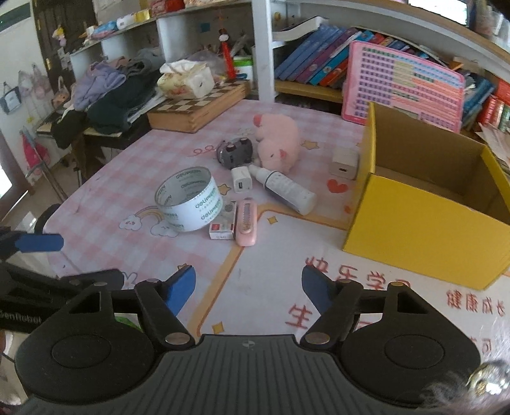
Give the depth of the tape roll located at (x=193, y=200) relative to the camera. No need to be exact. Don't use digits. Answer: Twenty-seven centimetres.
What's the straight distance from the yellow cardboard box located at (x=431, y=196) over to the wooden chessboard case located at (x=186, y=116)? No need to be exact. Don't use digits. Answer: Forty-eight centimetres.
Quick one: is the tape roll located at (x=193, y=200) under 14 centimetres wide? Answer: Yes.
